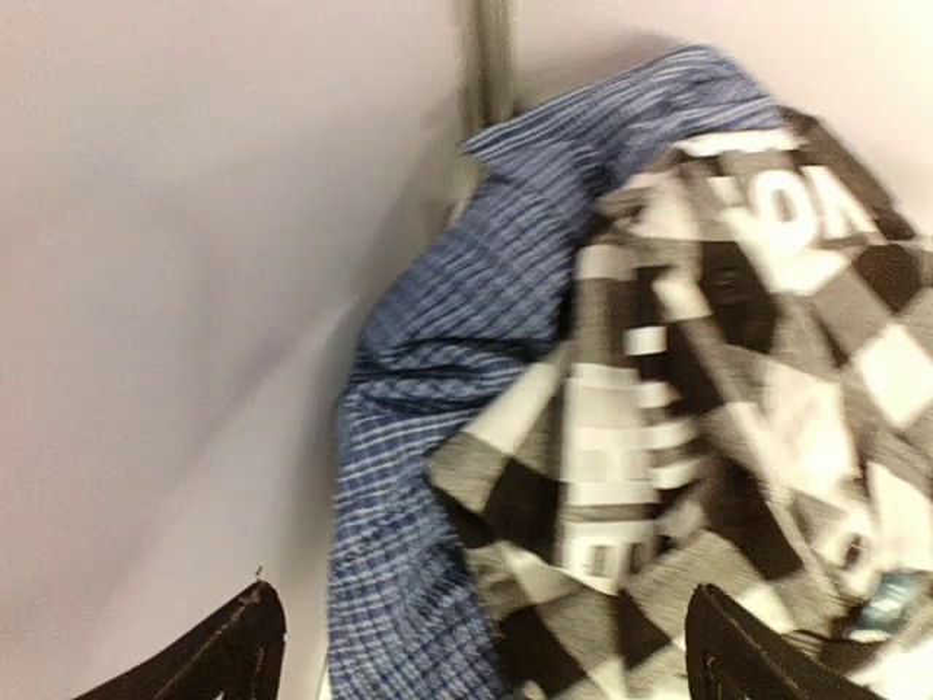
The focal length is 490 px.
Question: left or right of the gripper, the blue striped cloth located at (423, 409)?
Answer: left

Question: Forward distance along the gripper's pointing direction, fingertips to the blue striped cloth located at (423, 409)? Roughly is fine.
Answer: 102 millimeters

